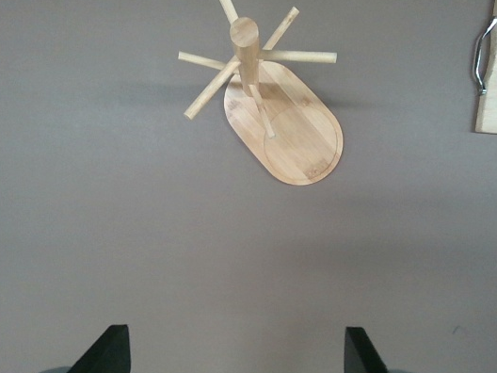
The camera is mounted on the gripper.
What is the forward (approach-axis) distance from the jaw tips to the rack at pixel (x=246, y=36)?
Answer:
About 159 millimetres.
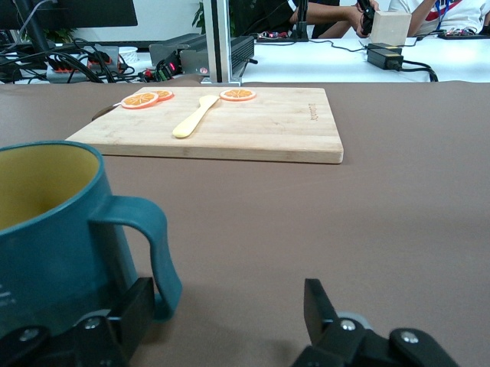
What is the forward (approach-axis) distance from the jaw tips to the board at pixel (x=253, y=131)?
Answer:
About 210 millimetres.
